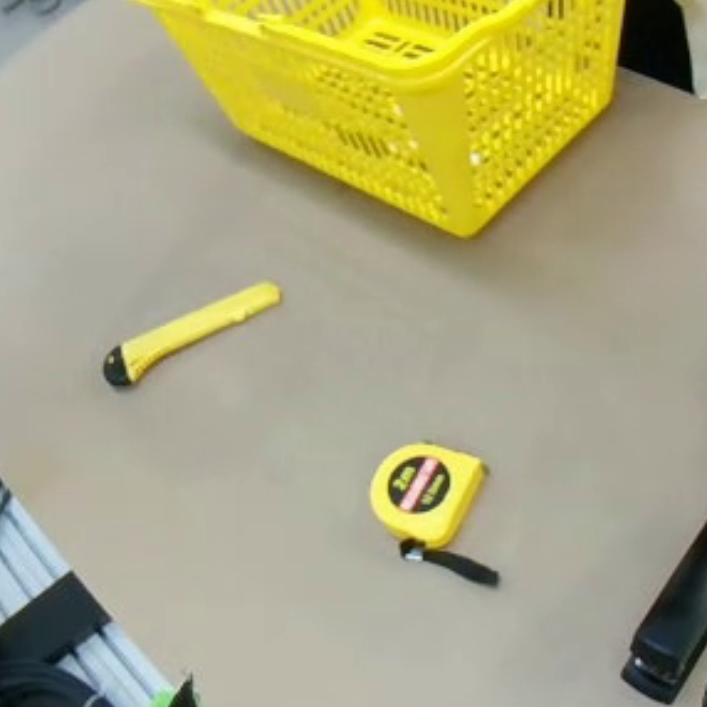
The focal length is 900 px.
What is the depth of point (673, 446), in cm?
53.3
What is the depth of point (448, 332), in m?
0.61
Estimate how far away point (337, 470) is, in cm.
57.2
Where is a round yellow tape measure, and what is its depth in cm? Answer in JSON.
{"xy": [423, 498], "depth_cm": 52.6}
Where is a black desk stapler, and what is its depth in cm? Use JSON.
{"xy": [703, 594], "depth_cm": 44.2}
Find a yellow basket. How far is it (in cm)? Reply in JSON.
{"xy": [396, 16], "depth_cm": 79.5}
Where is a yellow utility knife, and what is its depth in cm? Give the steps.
Location: (189, 332)
Edge pixels: (104, 376), (272, 282)
Size in the image = √((272 - 104)² + (376 - 282)²) = 193 px
Real size ≈ 14.5 cm
Distance from the camera = focal length × real size / size in the image = 900 × 14.5 / 193 = 67.6 cm
